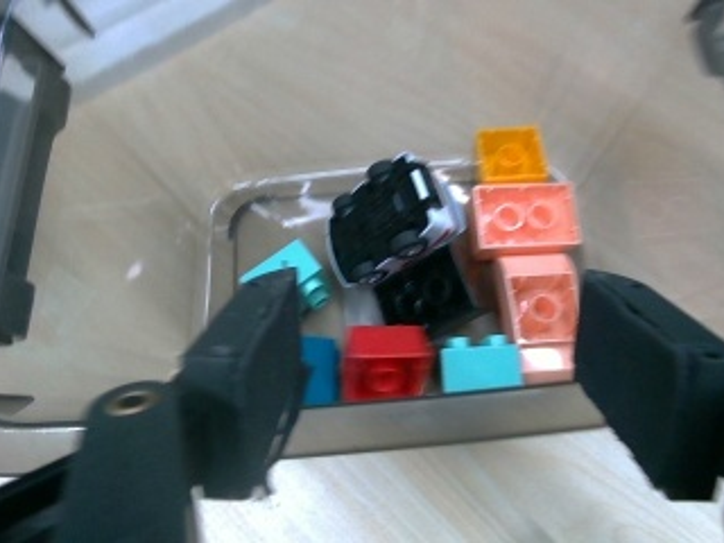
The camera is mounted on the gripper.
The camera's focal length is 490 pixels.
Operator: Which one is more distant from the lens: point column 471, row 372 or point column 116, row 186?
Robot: The more distant is point column 116, row 186.
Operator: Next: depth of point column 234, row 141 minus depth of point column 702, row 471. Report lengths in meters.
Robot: It's 0.223 m deeper.
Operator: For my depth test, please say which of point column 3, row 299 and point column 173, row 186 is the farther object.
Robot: Point column 173, row 186 is more distant.
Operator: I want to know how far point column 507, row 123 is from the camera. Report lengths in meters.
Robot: Its depth is about 0.279 m.
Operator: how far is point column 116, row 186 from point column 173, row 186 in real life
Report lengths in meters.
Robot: 0.032 m
